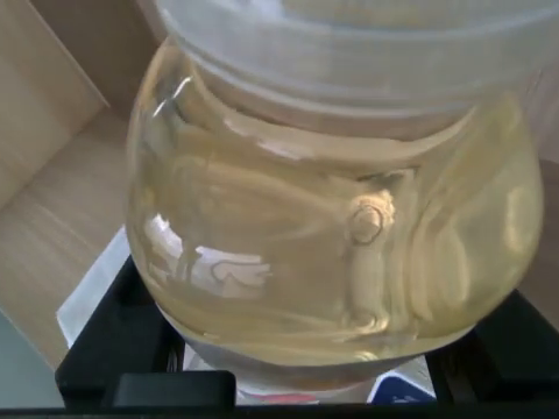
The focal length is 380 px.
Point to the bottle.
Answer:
[341,220]

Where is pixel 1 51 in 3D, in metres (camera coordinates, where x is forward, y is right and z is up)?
(0.491, -0.376, 0.214)

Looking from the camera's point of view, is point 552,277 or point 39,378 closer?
point 552,277

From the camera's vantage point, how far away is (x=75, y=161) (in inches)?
24.57

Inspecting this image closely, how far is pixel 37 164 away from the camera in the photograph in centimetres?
58.7

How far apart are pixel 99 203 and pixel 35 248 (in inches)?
4.32

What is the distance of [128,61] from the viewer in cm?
62.4

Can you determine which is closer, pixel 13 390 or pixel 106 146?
pixel 106 146

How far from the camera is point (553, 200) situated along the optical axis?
16.60 inches

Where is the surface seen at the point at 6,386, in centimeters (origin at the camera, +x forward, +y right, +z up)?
(110.5, -83.0, -54.1)

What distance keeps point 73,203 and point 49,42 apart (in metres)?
0.237

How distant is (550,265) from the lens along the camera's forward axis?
38.2 centimetres

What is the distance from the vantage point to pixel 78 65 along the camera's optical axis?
1.890ft

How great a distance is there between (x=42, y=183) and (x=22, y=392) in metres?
0.852

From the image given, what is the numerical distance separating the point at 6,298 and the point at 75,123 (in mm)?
290

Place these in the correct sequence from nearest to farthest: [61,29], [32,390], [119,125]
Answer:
[61,29] → [119,125] → [32,390]

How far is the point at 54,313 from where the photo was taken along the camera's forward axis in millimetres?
459

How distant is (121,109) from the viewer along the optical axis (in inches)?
25.60
